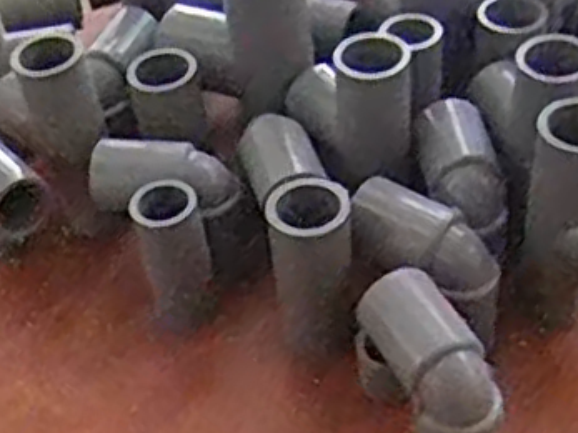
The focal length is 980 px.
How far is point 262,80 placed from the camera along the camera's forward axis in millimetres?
494

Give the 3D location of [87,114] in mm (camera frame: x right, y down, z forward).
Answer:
(-97, -49, 483)

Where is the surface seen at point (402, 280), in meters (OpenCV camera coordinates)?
(0.045, 0.026, 0.391)

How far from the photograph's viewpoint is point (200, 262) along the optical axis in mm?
444

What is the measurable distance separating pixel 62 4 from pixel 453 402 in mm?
345

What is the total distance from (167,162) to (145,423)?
11.9 cm

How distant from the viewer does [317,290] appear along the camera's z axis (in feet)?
1.396

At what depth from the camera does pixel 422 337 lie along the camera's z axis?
0.379 meters

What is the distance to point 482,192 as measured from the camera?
432 millimetres

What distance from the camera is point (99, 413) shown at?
42.3 cm

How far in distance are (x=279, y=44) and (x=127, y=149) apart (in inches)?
3.54

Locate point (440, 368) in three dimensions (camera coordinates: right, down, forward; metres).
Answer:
(0.056, 0.057, 0.361)

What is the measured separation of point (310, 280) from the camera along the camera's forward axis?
0.427 meters

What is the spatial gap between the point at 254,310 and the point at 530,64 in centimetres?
16.1

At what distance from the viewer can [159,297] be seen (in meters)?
0.445

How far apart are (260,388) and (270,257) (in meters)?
0.059

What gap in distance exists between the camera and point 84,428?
41.6cm
